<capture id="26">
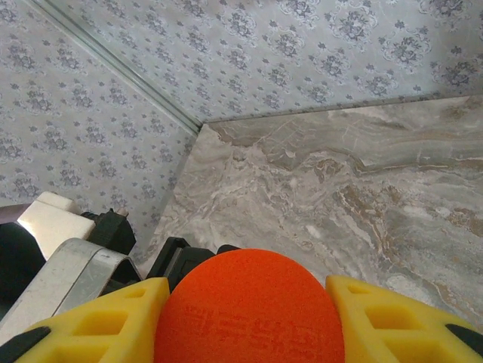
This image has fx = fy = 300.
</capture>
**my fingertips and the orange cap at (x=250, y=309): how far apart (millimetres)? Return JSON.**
{"result_mm": 18}

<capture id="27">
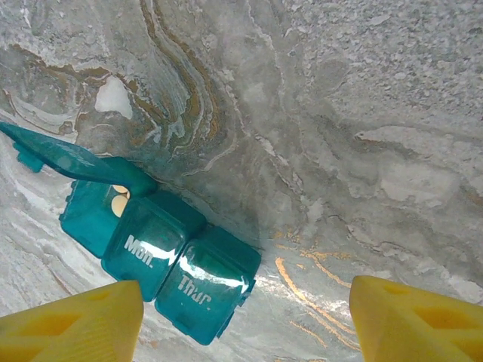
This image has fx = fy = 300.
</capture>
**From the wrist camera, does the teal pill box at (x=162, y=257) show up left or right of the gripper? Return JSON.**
{"result": "left"}

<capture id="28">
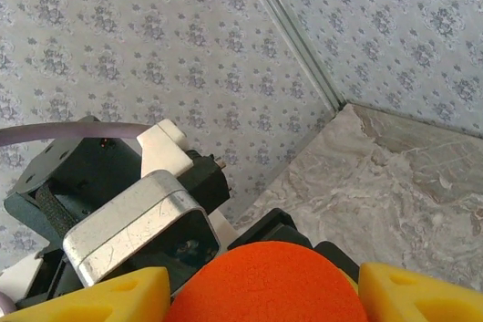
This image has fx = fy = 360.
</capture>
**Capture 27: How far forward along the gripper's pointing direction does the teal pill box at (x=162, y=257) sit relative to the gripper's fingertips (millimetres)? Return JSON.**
{"result_mm": 22}

